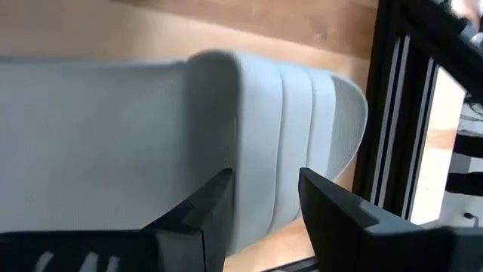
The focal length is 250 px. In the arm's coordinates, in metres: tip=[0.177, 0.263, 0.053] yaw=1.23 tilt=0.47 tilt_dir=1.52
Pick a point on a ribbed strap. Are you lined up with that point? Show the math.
Ribbed strap: at (265, 151)
Where the gripper would land: (266, 175)
Offset right in the picture ≈ -0.002 m
Offset up in the picture ≈ 0.012 m
Picture right, in the arm's axes = (cos(yaw), sin(yaw)) = (cos(1.23), sin(1.23)) = (0.334, 0.942)
Picture up, in the arm's axes = (-sin(yaw), cos(yaw)) = (-0.942, 0.334)
Move = offset right * picture right + offset up * picture up = -0.002 * (0.334, 0.942) + 0.012 * (-0.942, 0.334) = (-0.012, 0.002) m
Target = tip + move = (0.177, 0.263) + (-0.012, 0.002) = (0.165, 0.265) m
Distance to move = sqrt((-0.012)^2 + 0.002^2) = 0.012 m
Lined up (within 0.02 m)? 0.012 < 0.02, so yes
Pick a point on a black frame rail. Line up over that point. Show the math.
Black frame rail: at (392, 113)
Where the gripper would land: (266, 175)
Offset right in the picture ≈ 0.161 m
Offset up in the picture ≈ 0.013 m
Picture right, in the arm's axes = (cos(yaw), sin(yaw)) = (cos(1.23), sin(1.23)) = (0.334, 0.942)
Picture up, in the arm's axes = (-sin(yaw), cos(yaw)) = (-0.942, 0.334)
Move = offset right * picture right + offset up * picture up = 0.161 * (0.334, 0.942) + 0.013 * (-0.942, 0.334) = (0.042, 0.156) m
Target = tip + move = (0.177, 0.263) + (0.042, 0.156) = (0.219, 0.419) m
Distance to move = sqrt(0.042^2 + 0.156^2) = 0.162 m
Lined up already (within 0.02 m)? 0.162 >= 0.02, so no
